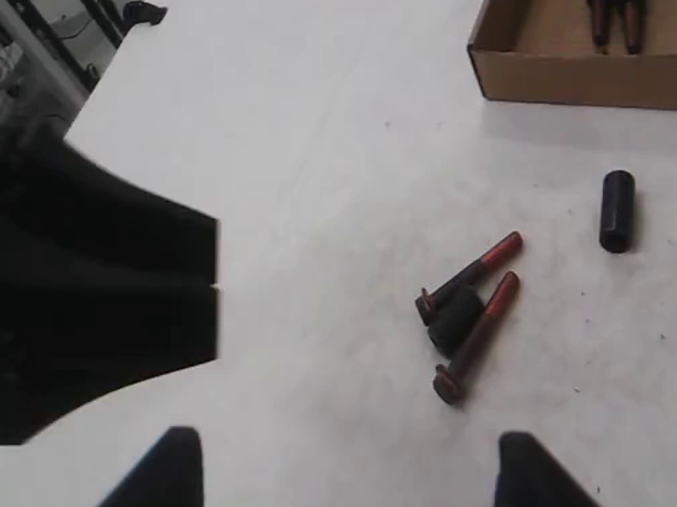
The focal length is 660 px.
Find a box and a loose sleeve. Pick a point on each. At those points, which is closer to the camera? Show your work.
Box: pixel (585, 82), depth ~ 38.1 cm
Loose sleeve: pixel (616, 211), depth ~ 33.7 cm
Compare the depths: 33.7 < 38.1
Answer: loose sleeve
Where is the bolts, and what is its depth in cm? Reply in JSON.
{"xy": [484, 328], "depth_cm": 34.5}
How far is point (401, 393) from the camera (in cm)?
36.3
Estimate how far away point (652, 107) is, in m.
0.374
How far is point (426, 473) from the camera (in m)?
0.331
